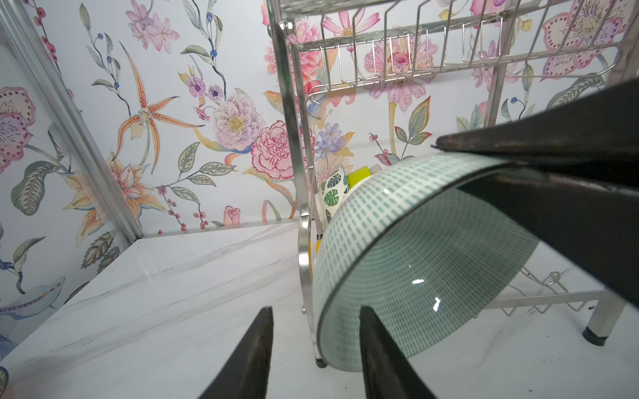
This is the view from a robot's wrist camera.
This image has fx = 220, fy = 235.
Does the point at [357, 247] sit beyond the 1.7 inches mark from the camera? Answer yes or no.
yes

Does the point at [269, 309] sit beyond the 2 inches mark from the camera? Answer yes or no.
yes

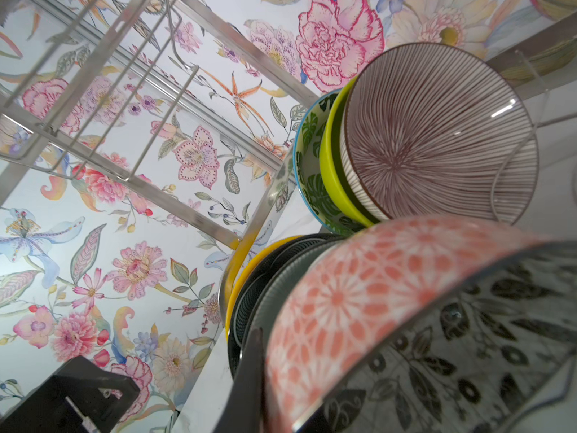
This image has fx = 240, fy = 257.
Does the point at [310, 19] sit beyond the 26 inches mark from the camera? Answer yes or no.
no

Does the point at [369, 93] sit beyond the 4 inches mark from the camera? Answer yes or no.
yes

